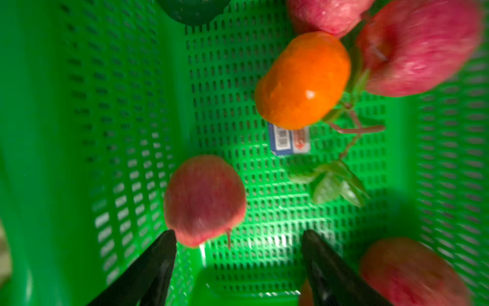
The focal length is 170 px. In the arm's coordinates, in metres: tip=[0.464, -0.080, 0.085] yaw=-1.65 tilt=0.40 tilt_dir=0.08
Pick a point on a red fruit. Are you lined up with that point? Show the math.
Red fruit: at (206, 215)
Where the gripper would land: (241, 219)
Gap right in the image ≈ -0.022 m
Gap up in the image ≈ 0.006 m
Image right, in the arm's axes = (cos(yaw), sin(yaw)) = (cos(-1.65), sin(-1.65)) = (-0.079, -0.997)
Image up, in the arm's axes = (-sin(yaw), cos(yaw)) = (0.997, -0.079)
Move = gap right * image right + gap up * image up = -0.022 * (-0.079, -0.997) + 0.006 * (0.997, -0.079) = (0.008, 0.021) m
Target = tip + move = (0.464, -0.080) + (0.008, 0.021) = (0.472, -0.059) m
Length of the move = sqrt(0.008^2 + 0.021^2) = 0.022 m
Lined up (within 0.02 m)? 0.022 >= 0.02, so no
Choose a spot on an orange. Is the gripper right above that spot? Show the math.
Orange: at (299, 90)
Where the gripper would land: (241, 219)
Gap right in the image ≈ 0.034 m
Gap up in the image ≈ 0.078 m
Image right, in the arm's axes = (cos(yaw), sin(yaw)) = (cos(-1.65), sin(-1.65)) = (-0.079, -0.997)
Image up, in the arm's axes = (-sin(yaw), cos(yaw)) = (0.997, -0.079)
Move = gap right * image right + gap up * image up = 0.034 * (-0.079, -0.997) + 0.078 * (0.997, -0.079) = (0.075, -0.040) m
Target = tip + move = (0.464, -0.080) + (0.075, -0.040) = (0.539, -0.120) m
Length of the move = sqrt(0.075^2 + (-0.040)^2) = 0.085 m
Lined up (within 0.02 m)? 0.085 >= 0.02, so no
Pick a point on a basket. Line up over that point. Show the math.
Basket: at (126, 89)
Where the gripper would land: (241, 219)
Gap right in the image ≈ -0.070 m
Gap up in the image ≈ 0.080 m
Image right, in the arm's axes = (cos(yaw), sin(yaw)) = (cos(-1.65), sin(-1.65)) = (-0.079, -0.997)
Image up, in the arm's axes = (-sin(yaw), cos(yaw)) = (0.997, -0.079)
Move = gap right * image right + gap up * image up = -0.070 * (-0.079, -0.997) + 0.080 * (0.997, -0.079) = (0.085, 0.063) m
Target = tip + move = (0.464, -0.080) + (0.085, 0.063) = (0.549, -0.017) m
Length of the move = sqrt(0.085^2 + 0.063^2) = 0.106 m
Lined up before moving (within 0.02 m)? 0.106 >= 0.02, so no
